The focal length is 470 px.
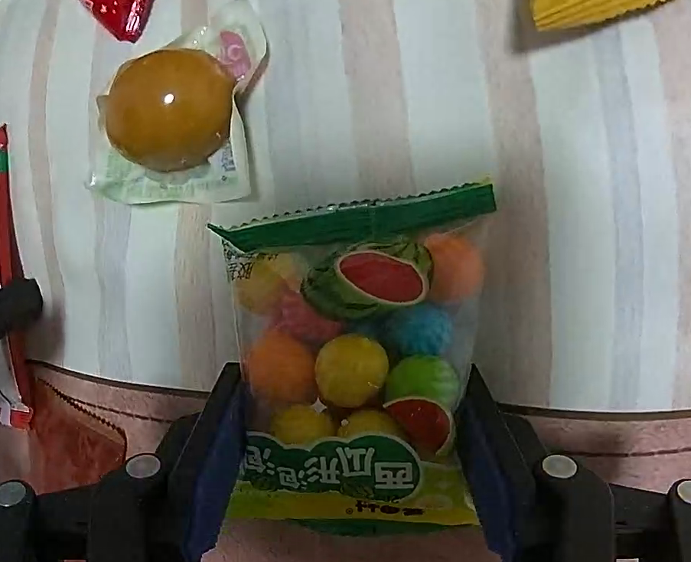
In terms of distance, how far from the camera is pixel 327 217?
102 mm

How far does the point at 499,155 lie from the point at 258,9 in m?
0.097

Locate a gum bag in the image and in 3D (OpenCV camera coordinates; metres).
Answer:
[360,347], at (0.003, 0.014, 0.097)

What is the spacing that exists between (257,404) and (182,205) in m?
0.087

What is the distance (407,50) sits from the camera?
0.429 feet

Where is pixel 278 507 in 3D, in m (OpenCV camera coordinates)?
(-0.016, 0.054, 0.103)

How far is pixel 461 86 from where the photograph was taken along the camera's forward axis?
5.00 inches

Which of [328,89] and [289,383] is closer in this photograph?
[289,383]

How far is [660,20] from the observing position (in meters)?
0.104

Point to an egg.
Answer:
(169,117)

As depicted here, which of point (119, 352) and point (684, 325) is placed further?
point (119, 352)

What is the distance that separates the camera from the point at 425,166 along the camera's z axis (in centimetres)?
13.2

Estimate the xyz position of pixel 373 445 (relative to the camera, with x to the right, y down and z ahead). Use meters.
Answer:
(0.006, 0.035, 0.097)

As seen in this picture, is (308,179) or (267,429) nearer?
(267,429)

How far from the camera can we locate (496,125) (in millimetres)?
125

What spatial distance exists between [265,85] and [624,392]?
14.9 cm

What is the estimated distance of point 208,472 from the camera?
0.079m

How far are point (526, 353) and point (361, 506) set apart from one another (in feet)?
0.210

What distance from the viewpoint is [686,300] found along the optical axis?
0.112 metres
